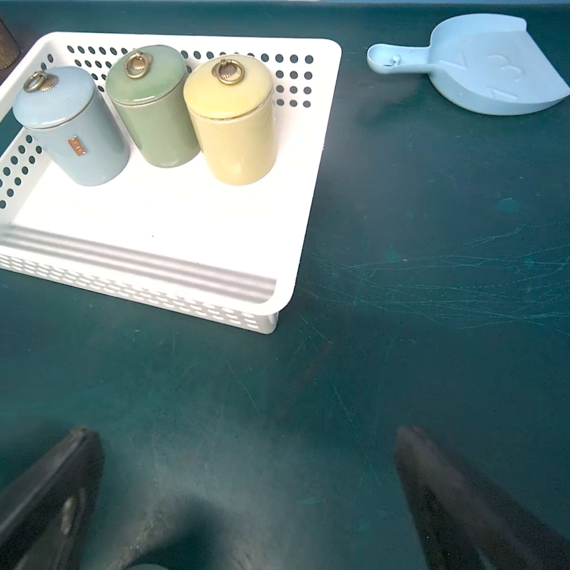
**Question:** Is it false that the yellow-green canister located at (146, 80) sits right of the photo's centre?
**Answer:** yes

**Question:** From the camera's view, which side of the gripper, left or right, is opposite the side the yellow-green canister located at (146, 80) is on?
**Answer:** right

